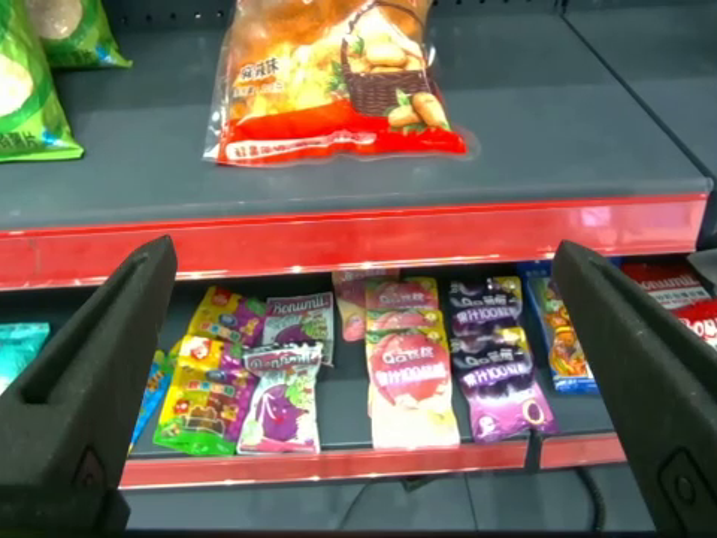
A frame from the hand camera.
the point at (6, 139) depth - 34.1 cm
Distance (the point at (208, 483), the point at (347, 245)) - 46.8 cm
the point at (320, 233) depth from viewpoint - 32.0 cm
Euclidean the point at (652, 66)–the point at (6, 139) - 54.0 cm
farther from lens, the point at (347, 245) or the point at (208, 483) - the point at (208, 483)
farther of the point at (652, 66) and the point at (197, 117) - the point at (652, 66)
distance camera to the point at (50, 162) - 35.6 cm
